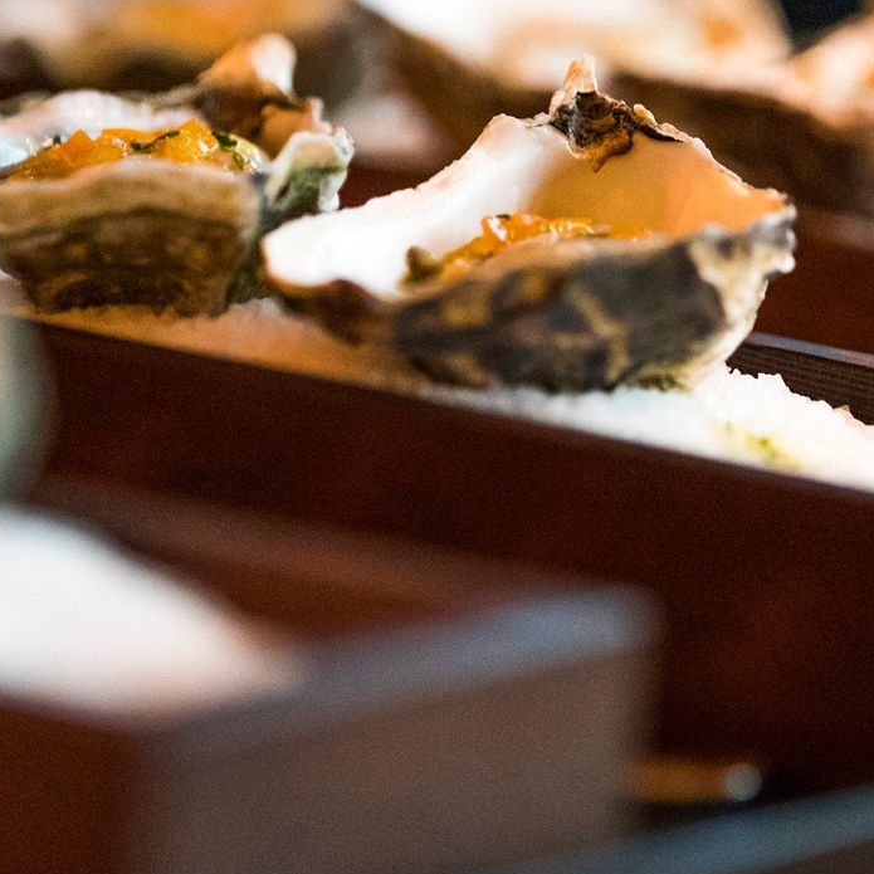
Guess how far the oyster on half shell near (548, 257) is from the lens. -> The depth is 523 millimeters.
